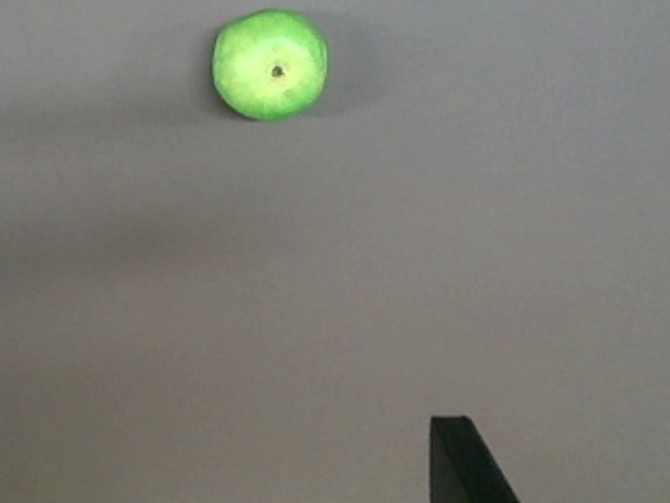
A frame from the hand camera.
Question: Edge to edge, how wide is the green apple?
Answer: roughly 74 millimeters

